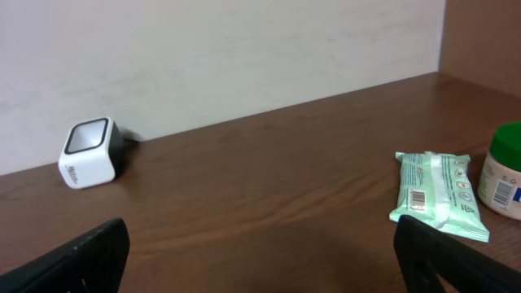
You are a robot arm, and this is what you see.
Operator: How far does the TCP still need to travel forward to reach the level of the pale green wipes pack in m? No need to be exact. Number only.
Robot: 0.17
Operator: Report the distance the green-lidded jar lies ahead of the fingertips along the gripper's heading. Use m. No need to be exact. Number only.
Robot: 0.16
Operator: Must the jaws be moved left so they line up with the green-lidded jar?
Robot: no
